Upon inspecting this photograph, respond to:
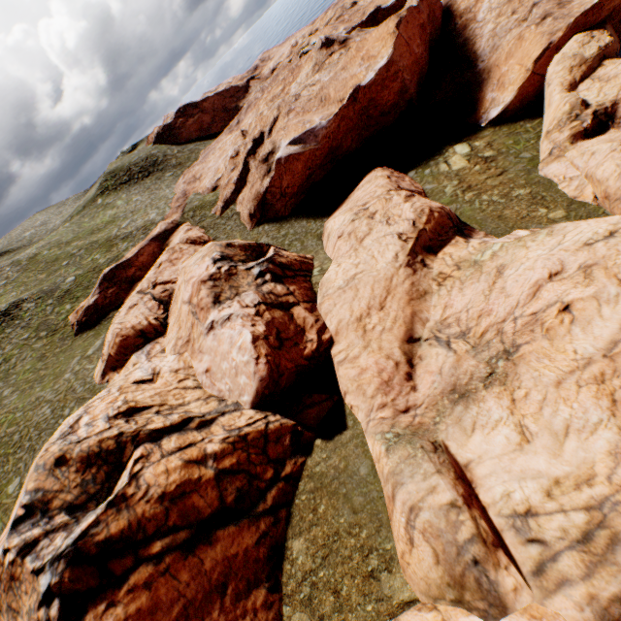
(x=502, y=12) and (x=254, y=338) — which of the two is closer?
(x=254, y=338)

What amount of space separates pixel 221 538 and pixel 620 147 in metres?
32.6

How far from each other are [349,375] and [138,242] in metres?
37.9

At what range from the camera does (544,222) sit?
21391mm

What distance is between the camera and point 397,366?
1731 centimetres

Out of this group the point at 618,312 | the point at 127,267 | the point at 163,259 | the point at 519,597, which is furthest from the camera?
the point at 127,267

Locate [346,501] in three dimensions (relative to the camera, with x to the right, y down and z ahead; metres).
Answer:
(1.71, 8.94, 14.56)

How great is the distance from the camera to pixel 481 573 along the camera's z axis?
1017 cm

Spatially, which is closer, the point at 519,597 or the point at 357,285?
the point at 519,597

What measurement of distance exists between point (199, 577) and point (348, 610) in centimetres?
611

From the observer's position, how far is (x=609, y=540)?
9469 millimetres

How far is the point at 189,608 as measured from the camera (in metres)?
12.0

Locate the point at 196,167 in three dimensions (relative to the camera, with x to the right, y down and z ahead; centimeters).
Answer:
(-1894, -2378, 5159)

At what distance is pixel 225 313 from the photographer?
2053 centimetres

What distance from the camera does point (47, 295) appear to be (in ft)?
129

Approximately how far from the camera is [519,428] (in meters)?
12.7

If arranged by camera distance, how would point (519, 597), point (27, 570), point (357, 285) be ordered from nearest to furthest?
point (519, 597), point (27, 570), point (357, 285)

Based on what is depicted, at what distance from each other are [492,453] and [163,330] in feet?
81.5

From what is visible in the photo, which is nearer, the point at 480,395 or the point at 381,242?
the point at 480,395

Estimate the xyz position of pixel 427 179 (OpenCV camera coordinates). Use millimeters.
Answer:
(11256, -12657, 29891)

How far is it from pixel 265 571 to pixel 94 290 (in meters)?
33.4

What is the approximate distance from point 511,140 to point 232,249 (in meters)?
27.5

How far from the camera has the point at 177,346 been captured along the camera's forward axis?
2378 centimetres
